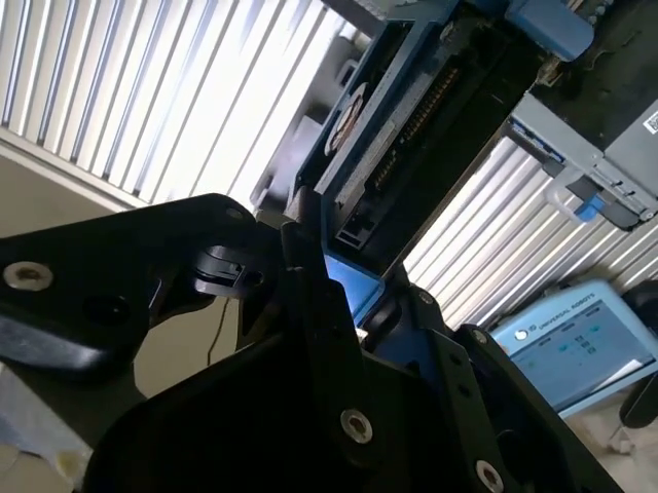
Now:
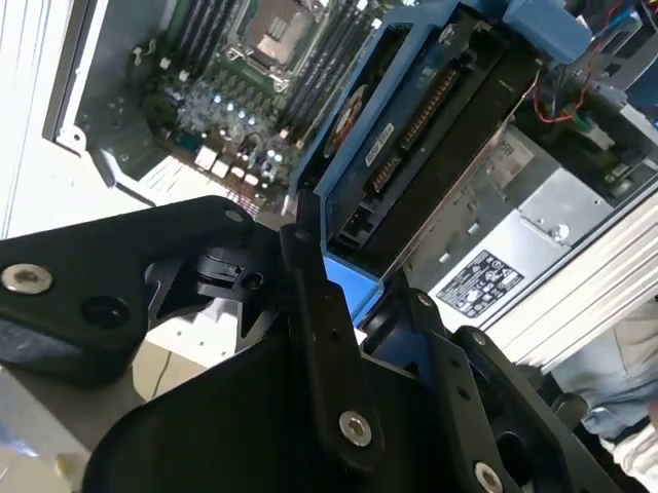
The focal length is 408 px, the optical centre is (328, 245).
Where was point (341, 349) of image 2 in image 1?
on the gripper
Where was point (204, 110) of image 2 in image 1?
out of view
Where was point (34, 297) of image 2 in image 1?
on the gripper
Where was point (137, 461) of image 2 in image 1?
on the gripper
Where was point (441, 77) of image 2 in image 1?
moved
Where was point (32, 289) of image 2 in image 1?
on the gripper
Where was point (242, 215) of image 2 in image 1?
on the gripper
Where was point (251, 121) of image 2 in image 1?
out of view
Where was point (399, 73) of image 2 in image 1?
moved
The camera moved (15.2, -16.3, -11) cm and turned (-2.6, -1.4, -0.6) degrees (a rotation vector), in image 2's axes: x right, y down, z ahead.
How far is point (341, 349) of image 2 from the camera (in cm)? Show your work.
In image 1: it moves with the camera, so can't triangulate
Depth ~ 7.8 cm
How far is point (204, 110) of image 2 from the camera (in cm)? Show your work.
In image 1: out of view, so can't triangulate
Depth ~ 44.2 cm
